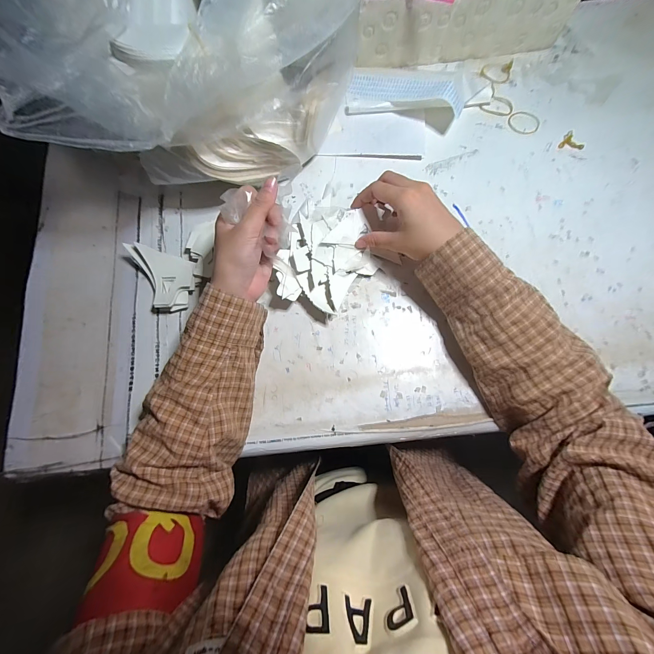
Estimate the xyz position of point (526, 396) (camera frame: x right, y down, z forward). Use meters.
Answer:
(0.187, 0.065, 0.278)

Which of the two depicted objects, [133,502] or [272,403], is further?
[272,403]

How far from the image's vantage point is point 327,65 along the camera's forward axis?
307 mm

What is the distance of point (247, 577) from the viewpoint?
193mm

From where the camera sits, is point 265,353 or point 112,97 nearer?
point 112,97

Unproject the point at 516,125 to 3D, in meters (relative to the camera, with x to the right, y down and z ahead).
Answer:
(0.267, -0.284, 0.419)

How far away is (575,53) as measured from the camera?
1.494 ft

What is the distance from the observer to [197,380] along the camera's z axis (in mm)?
268

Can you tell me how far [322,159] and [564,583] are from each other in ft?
1.547

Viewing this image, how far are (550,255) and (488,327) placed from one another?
174 millimetres

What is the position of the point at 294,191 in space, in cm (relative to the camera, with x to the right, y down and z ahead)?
(-4.4, -18.3, 40.2)

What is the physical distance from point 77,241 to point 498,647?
0.557 metres

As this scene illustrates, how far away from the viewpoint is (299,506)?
24.3 centimetres

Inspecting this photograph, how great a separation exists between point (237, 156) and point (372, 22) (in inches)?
10.69

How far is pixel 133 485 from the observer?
0.263 meters

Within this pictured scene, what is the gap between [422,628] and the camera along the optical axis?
0.548 ft

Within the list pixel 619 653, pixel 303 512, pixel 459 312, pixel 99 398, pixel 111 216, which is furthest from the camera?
pixel 111 216

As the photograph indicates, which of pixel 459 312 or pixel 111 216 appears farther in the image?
pixel 111 216

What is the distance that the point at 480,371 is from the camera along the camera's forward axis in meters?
0.311

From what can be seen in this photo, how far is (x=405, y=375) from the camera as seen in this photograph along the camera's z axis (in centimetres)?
33.9

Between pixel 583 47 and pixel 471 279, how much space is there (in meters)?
0.492

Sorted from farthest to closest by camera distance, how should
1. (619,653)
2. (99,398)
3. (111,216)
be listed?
(111,216) > (99,398) > (619,653)

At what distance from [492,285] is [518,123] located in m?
0.309
